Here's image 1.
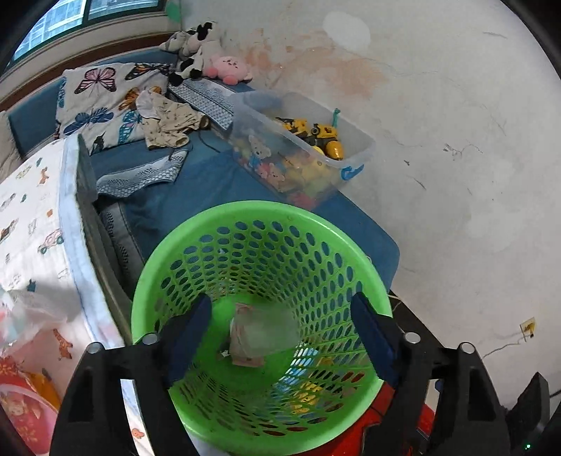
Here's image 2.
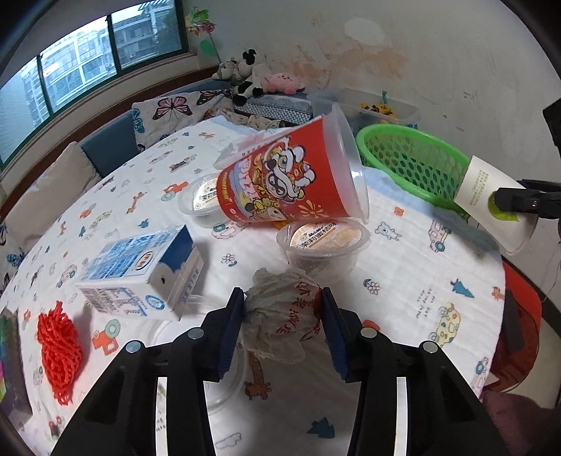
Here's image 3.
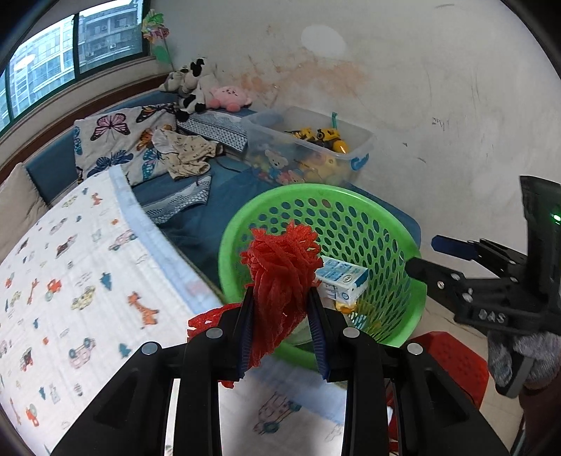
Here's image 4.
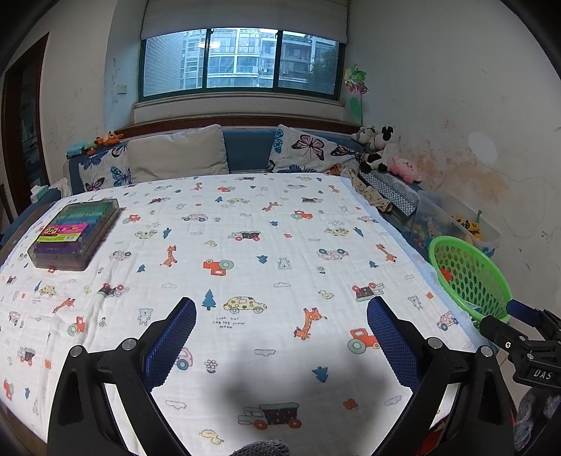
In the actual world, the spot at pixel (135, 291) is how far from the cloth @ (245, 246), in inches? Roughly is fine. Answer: 7
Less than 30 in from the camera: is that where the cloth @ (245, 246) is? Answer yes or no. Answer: yes
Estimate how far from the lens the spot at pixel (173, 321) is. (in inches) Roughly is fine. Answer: 3
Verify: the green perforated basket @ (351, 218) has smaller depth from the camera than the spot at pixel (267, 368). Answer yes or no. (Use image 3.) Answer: no
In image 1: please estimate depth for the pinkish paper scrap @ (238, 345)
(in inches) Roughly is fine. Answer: 14
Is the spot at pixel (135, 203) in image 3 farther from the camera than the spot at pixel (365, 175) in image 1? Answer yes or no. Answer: no
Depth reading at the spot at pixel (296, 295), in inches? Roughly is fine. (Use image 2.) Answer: 4
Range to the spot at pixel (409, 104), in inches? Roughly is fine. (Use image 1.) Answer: 19
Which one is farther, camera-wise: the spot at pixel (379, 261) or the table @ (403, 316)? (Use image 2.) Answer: spot at pixel (379, 261)
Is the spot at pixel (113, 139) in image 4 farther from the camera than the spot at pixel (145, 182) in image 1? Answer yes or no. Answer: yes
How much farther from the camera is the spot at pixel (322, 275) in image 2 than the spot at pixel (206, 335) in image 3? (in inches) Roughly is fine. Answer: 4
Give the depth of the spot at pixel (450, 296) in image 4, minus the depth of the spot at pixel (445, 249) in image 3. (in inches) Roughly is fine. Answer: 3
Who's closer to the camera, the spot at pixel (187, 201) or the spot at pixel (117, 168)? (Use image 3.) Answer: spot at pixel (117, 168)
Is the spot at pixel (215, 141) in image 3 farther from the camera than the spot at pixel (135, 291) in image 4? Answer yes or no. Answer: yes
